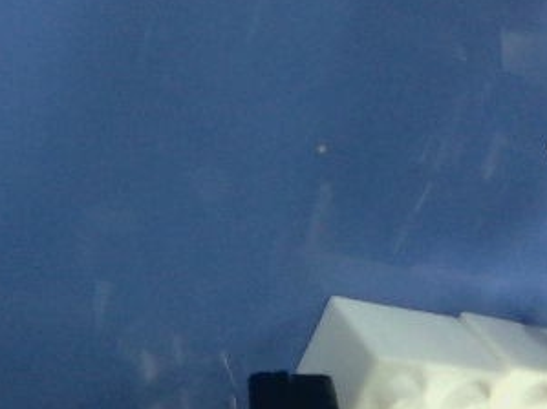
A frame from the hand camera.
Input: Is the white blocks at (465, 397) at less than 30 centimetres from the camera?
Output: yes
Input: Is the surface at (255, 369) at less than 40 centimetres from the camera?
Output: yes
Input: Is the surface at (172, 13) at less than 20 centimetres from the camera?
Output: yes
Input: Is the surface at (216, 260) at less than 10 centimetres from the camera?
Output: no
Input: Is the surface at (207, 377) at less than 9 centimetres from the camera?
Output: no
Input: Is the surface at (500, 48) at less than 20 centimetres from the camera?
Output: yes
